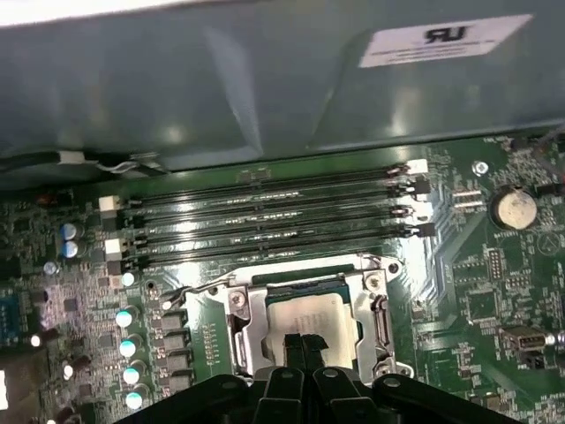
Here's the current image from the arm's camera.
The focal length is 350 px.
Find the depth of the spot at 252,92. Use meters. Approximately 0.092 m.
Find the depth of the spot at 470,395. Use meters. Approximately 0.183 m.
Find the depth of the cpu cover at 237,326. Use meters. Approximately 0.182 m.
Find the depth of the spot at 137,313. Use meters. Approximately 0.180 m.
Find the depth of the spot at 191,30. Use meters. Approximately 0.061 m.
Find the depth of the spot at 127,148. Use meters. Approximately 0.144 m.
